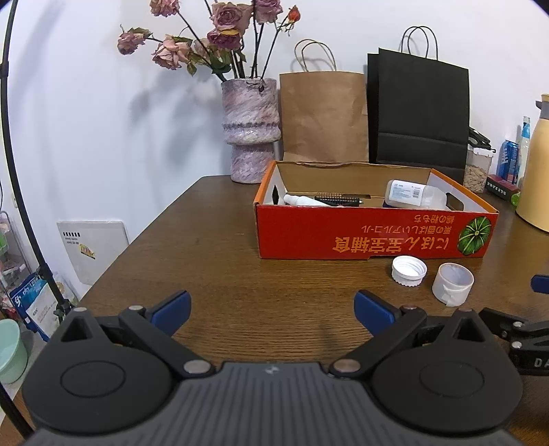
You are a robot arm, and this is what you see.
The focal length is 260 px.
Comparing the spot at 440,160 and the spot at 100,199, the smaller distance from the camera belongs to the spot at 440,160.
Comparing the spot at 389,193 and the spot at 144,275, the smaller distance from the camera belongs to the spot at 144,275.
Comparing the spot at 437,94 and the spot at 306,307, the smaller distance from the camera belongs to the spot at 306,307.
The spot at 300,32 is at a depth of 497 millimetres.
